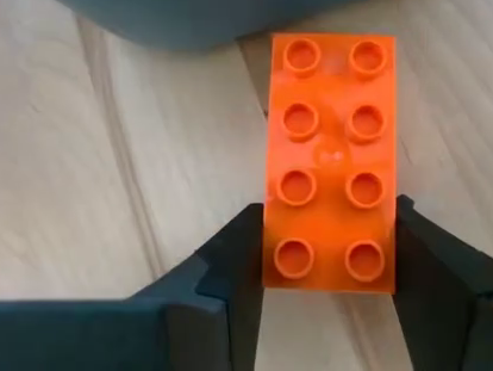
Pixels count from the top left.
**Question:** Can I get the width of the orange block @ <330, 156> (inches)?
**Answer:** 1.2 in

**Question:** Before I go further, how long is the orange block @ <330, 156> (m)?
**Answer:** 0.062 m

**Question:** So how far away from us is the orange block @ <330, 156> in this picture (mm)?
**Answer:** 92 mm

